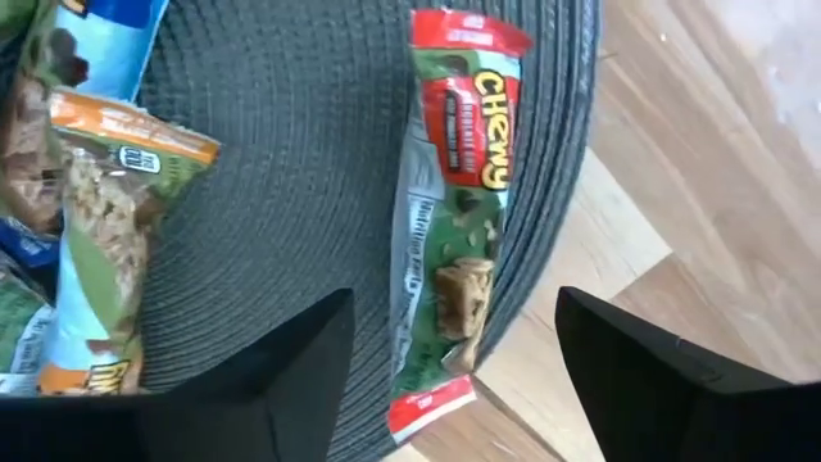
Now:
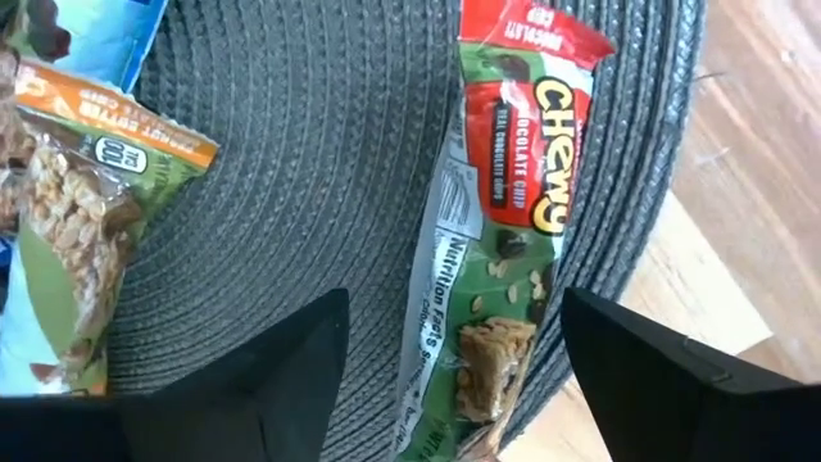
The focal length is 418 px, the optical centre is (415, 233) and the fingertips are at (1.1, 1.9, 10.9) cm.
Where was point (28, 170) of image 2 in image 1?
[67, 179]
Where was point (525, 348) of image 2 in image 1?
[485, 280]
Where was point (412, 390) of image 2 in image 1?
[402, 325]
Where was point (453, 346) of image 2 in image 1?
[430, 285]
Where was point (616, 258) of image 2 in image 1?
[552, 205]
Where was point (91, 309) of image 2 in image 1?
[130, 291]
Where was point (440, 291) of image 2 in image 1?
[416, 244]
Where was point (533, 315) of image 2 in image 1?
[489, 252]
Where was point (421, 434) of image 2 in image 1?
[413, 356]
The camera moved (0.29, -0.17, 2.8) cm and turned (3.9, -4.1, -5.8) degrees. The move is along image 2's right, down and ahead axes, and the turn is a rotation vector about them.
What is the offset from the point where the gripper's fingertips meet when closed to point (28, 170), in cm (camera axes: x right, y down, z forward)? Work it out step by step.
In image 1: (67, 179)
Lens distortion: small
Corrected for the turn = (67, 179) rotated by (-3.9, 4.1, 5.8) degrees = (123, 179)
Disparity in x = 123 - 28 = 95 px
Pixels from centre = 123 - 415 = -292 px
Depth = (focal length * move right - pixels from centre * move ahead) / disparity = (418 * 0.29 - (-292) * 2.8) / 95 = (121.22 - (-817.6)) / 95 = 938.82 / 95 = 9.9 cm
Right of the camera ≈ -9.3 cm
Down from the camera ≈ -1.5 cm
From the fingertips = (right, down, depth) - fingertips = (-9.3, -1.5, 9.9) - (1.1, 1.9, 10.9) = (-10.4, -3.4, -1.0) cm
Between the fingers? no
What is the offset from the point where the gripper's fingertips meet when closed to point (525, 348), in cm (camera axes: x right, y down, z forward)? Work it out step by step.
In image 1: (485, 280)
Lens distortion: small
Corrected for the turn = (485, 280) rotated by (-3.9, 4.1, 5.8) degrees = (510, 319)
Disparity in y = 319 - 348 = -29 px
Pixels from centre = 319 - 233 = 86 px
Depth = (focal length * move down - pixels from centre * move ahead) / disparity = (418 * (-0.17) - 86 * 2.8) / (-29) = (-71.06 - 240.8) / (-29) = -311.86 / (-29) = 10.8 cm
Right of the camera = (x - centre x) * depth / focal length = (525 - 415) * 10.8 / 418 = 2.8 cm
Down from the camera = (y - centre y) * depth / focal length = (348 - 233) * 10.8 / 418 = 3.0 cm
From the fingertips = (right, down, depth) - fingertips = (2.8, 3.0, 10.8) - (1.1, 1.9, 10.9) = (1.7, 1.1, -0.1) cm
Between the fingers? maybe
